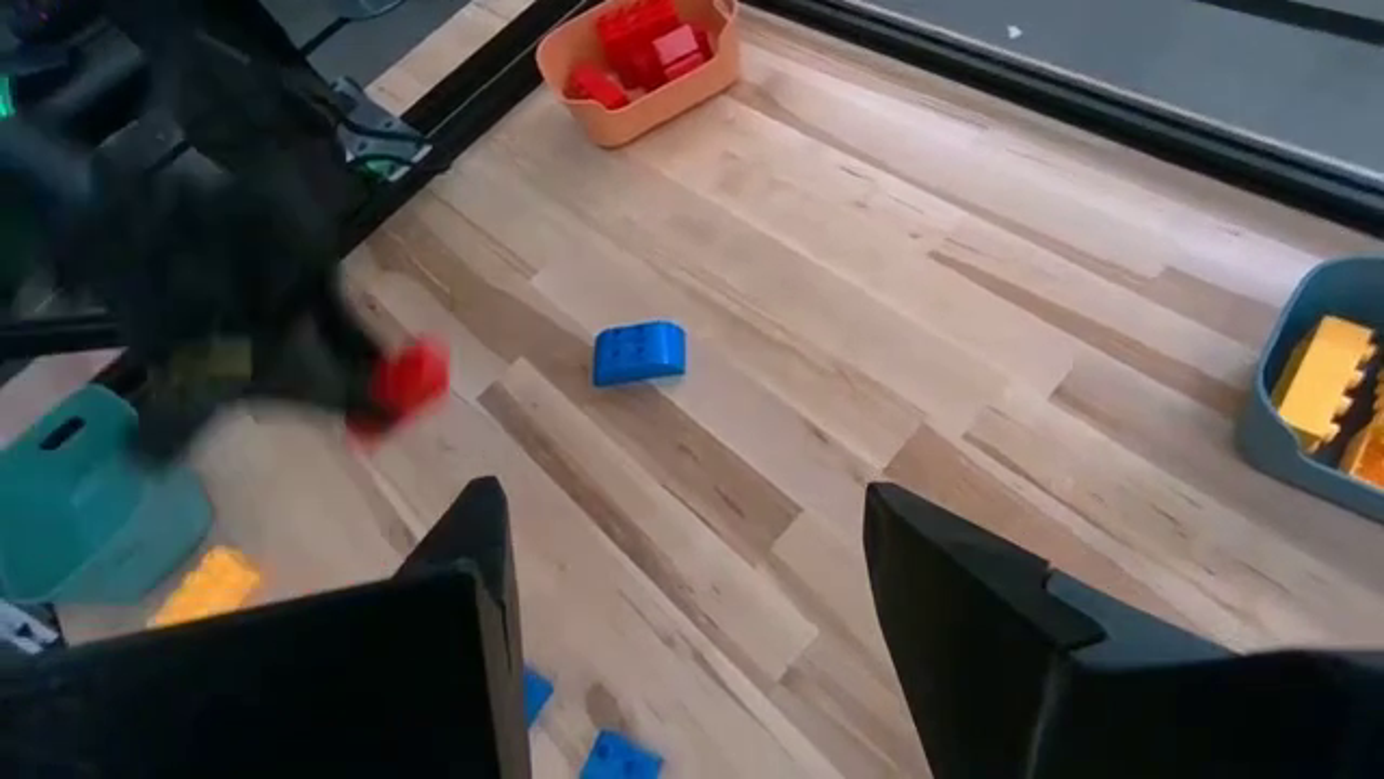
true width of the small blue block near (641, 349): 3.6 centimetres
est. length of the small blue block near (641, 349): 6.0 centimetres
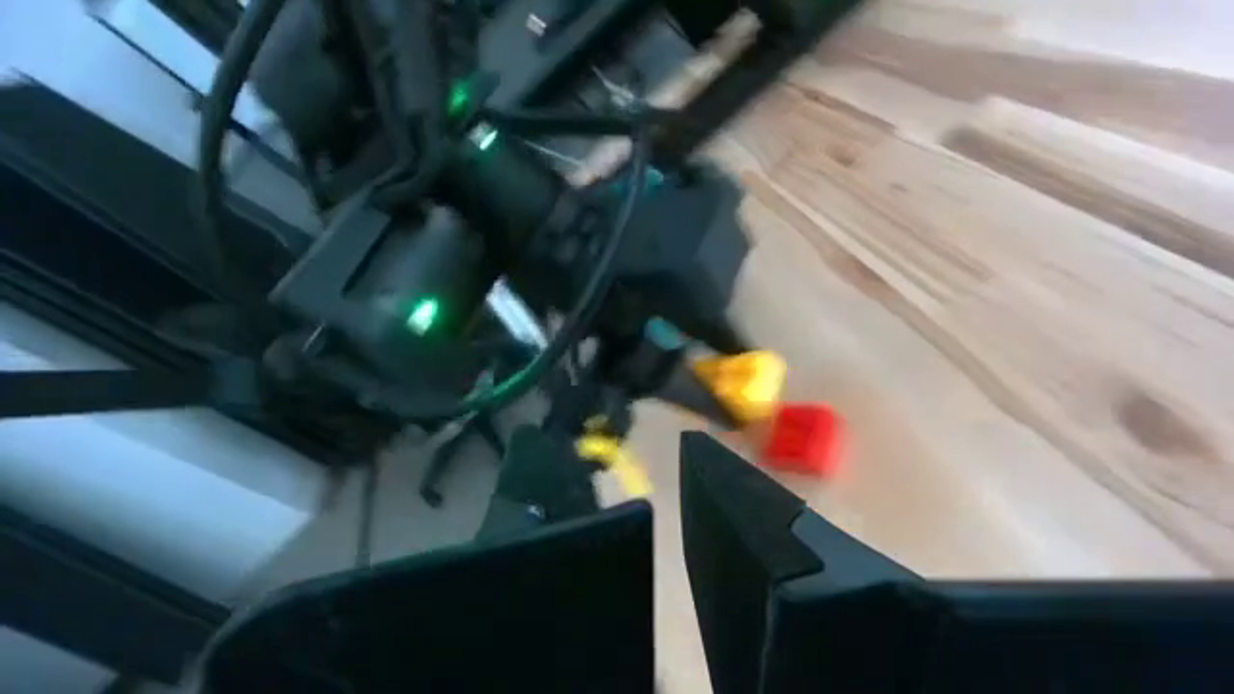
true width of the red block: 3.7 centimetres
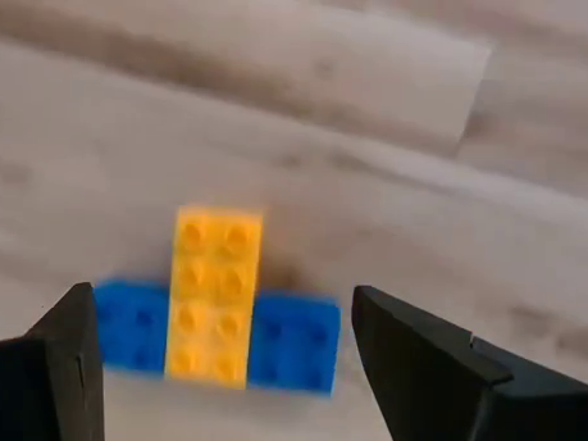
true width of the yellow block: 2.9 centimetres
